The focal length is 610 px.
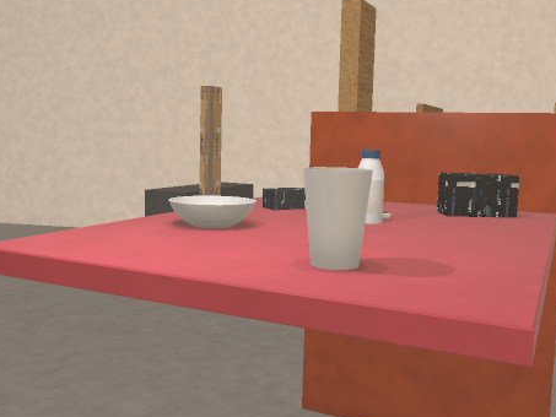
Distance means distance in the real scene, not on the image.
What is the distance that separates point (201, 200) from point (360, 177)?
1.299ft

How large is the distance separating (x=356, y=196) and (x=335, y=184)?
2.5cm

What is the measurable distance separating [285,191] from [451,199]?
0.963 feet

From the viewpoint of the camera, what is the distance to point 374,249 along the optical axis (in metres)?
0.731

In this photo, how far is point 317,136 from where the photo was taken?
1565 millimetres

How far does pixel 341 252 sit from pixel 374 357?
102.0 centimetres

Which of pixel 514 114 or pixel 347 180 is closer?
pixel 347 180

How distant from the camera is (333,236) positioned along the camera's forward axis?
0.606 m

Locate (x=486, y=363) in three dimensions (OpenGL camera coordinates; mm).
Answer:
(492, -366, -1433)

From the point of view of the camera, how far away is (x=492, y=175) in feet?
3.484

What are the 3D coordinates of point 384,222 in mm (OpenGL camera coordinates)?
(171, -23, -968)

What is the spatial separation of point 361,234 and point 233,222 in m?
0.283

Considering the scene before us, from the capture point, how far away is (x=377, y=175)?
94.4 cm

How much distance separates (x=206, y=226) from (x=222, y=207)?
44 mm

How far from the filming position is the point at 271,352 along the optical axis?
6.831 ft

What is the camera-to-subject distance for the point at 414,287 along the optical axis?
0.549m

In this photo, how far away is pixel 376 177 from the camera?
944 millimetres

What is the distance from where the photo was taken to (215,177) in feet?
9.211

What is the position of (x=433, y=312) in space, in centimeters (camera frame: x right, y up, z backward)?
(12.1, -8.1, -47.3)

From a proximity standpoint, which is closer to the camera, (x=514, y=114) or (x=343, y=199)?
(x=343, y=199)
